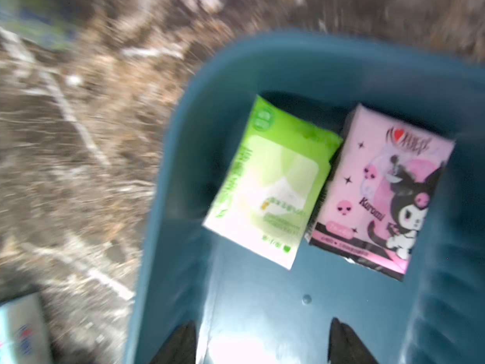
**Could the gripper sweep through the whole left half of the photo and hit the pink cartoon-printed packet seen at x=375, y=201?**
no

**Should a rope on the pink cartoon-printed packet seen at x=375, y=201 be pulled rightwards to centre it in the frame?**
no

